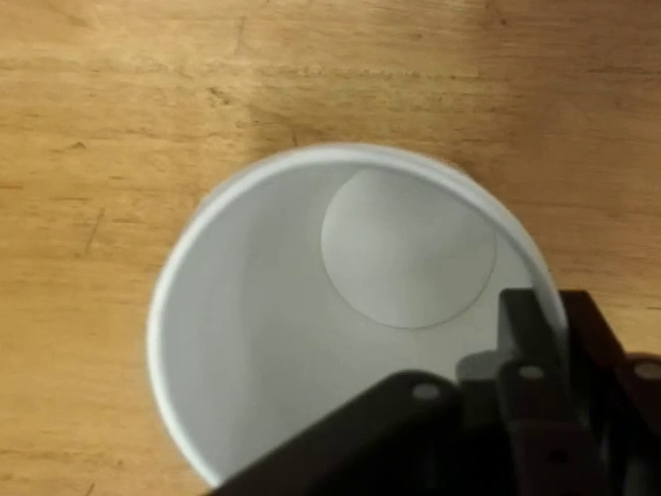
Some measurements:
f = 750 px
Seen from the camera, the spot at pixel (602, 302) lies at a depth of 27.0 cm.
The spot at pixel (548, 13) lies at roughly 24.6 cm from the camera.
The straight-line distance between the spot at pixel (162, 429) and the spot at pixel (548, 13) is 21.0 cm.
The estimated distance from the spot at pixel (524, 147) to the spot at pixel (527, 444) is 17.7 cm.
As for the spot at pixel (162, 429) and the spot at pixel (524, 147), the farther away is the spot at pixel (162, 429).
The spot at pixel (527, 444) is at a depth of 9.8 cm.
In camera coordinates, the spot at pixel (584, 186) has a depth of 25.9 cm.
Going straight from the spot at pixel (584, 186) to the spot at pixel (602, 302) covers 4.5 cm.
